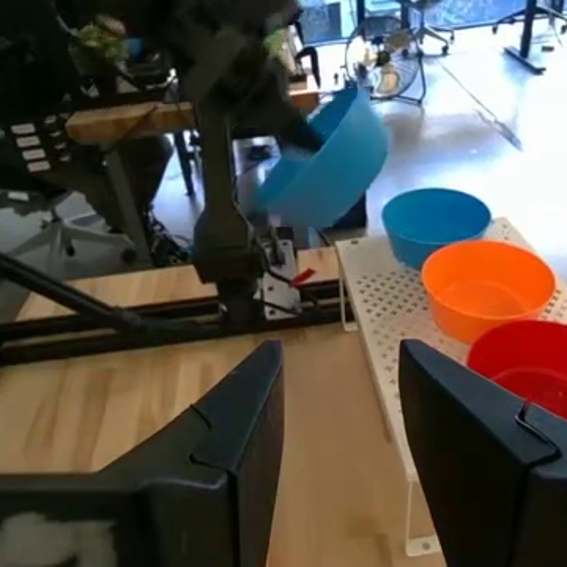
Should a rope on the orange bowl at <487, 281> be pulled rightwards to centre it in the frame?
Answer: no
To keep the orange bowl at <487, 281> in view, which half of the photo should you cover, the left or right?
Answer: left
